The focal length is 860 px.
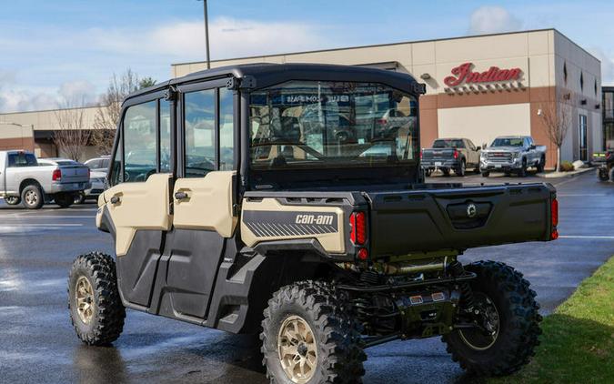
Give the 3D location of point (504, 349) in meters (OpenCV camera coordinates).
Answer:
(1.41, 1.13, 6.18)

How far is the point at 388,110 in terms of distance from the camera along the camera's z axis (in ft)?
23.0

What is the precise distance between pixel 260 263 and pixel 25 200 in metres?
24.8

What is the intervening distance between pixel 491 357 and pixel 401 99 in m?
2.19

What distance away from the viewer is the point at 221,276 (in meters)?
6.16

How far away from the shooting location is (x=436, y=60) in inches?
2085

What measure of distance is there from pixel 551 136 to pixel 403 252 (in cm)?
4516

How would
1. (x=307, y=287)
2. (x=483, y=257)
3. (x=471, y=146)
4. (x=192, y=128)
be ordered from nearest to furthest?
1. (x=307, y=287)
2. (x=192, y=128)
3. (x=483, y=257)
4. (x=471, y=146)

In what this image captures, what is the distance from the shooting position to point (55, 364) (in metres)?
7.18

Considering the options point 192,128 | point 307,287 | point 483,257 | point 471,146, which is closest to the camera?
point 307,287

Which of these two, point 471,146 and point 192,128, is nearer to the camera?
point 192,128

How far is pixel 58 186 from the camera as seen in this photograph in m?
28.0

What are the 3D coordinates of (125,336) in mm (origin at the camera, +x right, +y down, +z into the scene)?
(-1735, 1382, 8281)

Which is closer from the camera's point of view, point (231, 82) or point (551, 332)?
point (231, 82)

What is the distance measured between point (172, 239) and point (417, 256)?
6.62ft

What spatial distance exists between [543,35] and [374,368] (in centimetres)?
4650

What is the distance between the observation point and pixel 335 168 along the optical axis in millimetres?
6738

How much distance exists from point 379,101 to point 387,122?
185mm

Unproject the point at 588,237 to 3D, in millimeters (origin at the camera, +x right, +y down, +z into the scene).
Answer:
(5216, 833, 15984)

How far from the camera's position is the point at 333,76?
666 cm

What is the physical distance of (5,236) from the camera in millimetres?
19578

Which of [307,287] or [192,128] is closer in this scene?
[307,287]

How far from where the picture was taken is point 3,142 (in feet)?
257
